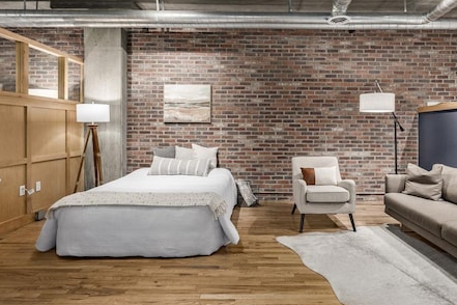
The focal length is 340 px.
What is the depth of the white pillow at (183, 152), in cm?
533.0
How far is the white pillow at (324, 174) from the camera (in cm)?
472.3
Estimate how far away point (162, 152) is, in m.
5.40
